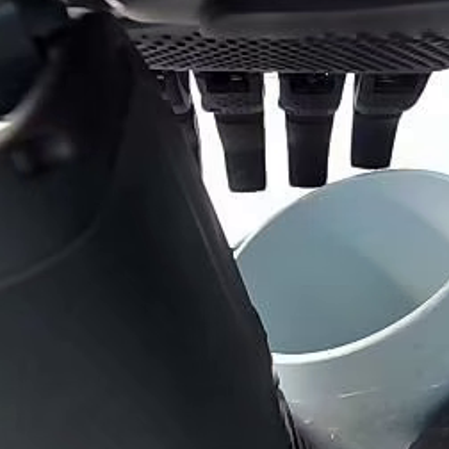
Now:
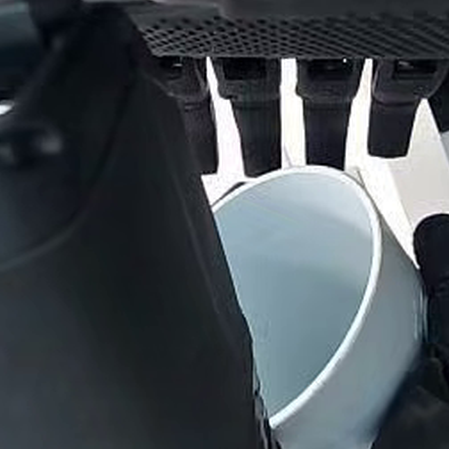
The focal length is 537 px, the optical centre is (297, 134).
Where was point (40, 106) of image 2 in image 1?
on the gripper
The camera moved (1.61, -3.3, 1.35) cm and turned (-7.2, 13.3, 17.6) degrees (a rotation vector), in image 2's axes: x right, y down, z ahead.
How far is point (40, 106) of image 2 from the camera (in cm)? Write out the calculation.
In image 1: it moves with the camera, so can't triangulate
Depth ≈ 4.8 cm
